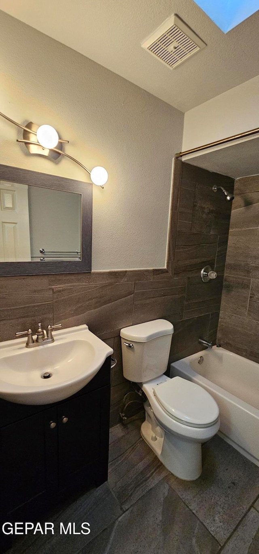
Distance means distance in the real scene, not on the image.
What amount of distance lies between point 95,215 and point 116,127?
569mm

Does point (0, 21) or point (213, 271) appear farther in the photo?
point (213, 271)

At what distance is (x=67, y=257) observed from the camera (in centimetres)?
128

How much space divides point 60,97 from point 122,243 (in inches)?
33.5

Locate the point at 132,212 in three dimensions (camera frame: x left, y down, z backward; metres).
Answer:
(-0.02, -0.45, -1.53)

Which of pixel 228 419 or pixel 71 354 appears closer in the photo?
pixel 71 354

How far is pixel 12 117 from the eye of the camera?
3.38 feet

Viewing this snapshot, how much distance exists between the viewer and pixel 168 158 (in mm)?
1646

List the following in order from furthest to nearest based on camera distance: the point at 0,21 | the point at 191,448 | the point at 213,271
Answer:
the point at 213,271
the point at 191,448
the point at 0,21

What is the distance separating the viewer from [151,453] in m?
1.58

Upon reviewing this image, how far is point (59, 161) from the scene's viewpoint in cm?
118

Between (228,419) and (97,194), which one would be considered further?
(228,419)

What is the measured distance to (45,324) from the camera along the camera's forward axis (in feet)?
4.14

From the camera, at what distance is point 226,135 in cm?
143

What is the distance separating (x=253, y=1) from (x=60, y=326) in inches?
69.5

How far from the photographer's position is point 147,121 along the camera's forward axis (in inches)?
58.9

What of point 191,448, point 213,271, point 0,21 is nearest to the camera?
point 0,21

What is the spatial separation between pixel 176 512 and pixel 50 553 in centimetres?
66

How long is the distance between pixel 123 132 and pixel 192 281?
1309mm

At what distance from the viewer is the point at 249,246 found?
84.1 inches

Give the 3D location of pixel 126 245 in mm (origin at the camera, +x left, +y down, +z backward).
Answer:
(21, -222, -1541)

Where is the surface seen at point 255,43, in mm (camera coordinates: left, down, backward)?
(-609, -1127, -1064)

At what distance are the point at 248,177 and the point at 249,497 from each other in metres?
2.43
